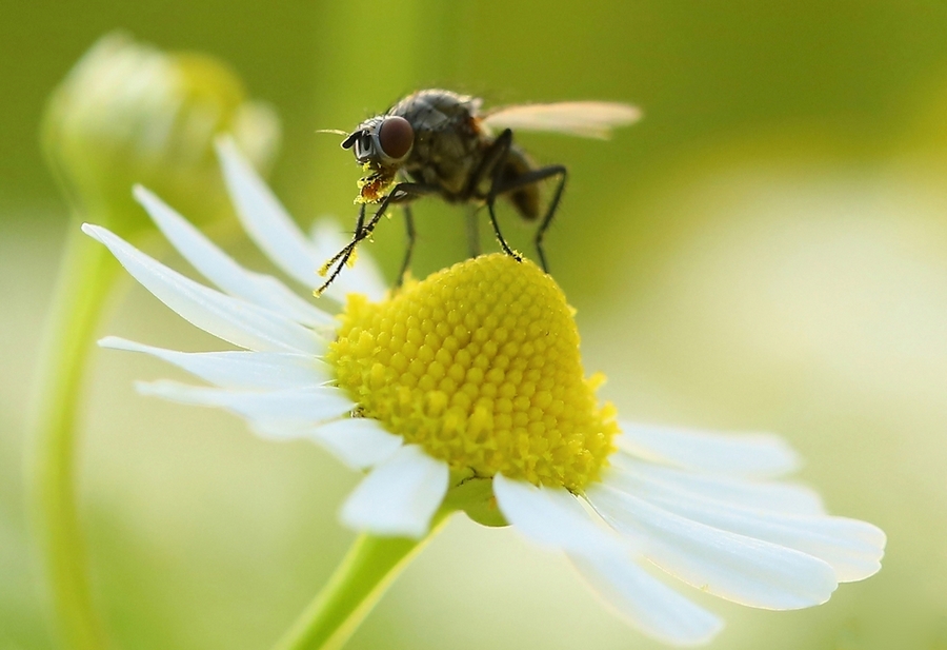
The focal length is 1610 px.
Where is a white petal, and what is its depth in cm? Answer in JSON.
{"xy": [784, 530], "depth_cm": 3.5}
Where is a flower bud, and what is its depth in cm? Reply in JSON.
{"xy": [149, 129], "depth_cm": 4.7}
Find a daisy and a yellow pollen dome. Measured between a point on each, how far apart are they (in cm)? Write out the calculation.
Daisy: pixel (494, 420), depth ≈ 3.4 cm
Yellow pollen dome: pixel (479, 372), depth ≈ 3.5 cm
Offset in the image plane ≈ 0.1 cm
Depth offset = 3.5 − 3.4 = 0.1 cm
Straight-line distance = √(offset in the image plane² + depth offset²) = √(0.1² + 0.1²) = 0.1 cm
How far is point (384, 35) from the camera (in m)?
0.06
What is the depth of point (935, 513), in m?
0.06
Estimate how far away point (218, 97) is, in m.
0.05
